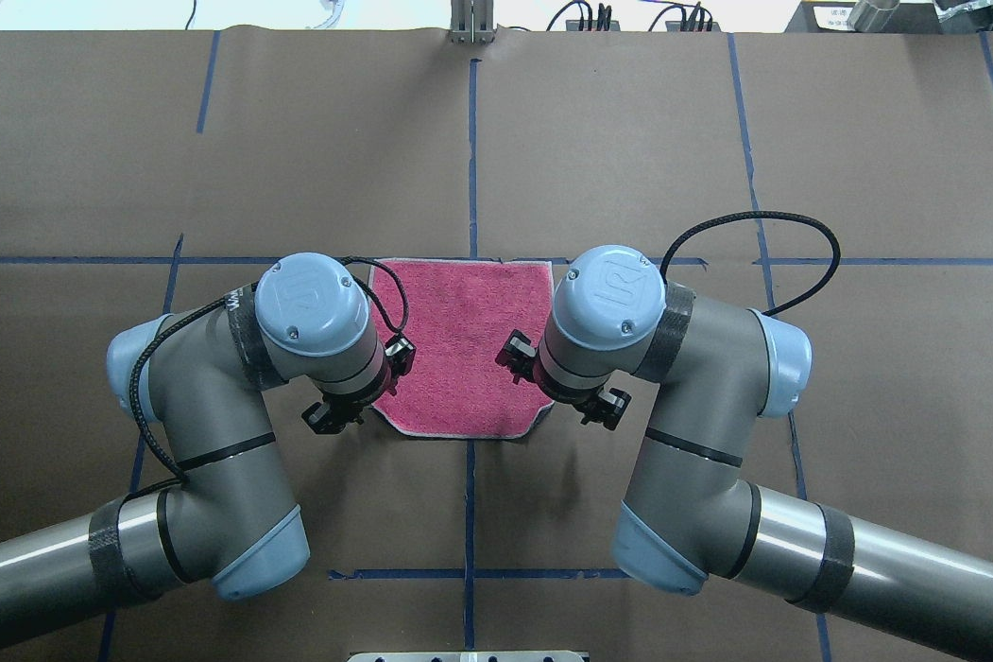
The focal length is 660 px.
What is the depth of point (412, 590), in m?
0.749
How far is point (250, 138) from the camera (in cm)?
96.4
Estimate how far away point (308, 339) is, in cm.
47.8
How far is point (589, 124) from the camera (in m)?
0.981
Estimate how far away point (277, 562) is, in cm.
49.3
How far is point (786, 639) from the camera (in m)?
0.734
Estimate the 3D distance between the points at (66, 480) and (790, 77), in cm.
114.7
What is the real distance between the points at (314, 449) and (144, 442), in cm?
20.7
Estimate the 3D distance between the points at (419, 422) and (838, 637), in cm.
53.3
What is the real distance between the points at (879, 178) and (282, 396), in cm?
87.8
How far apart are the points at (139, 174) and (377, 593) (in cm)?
66.7
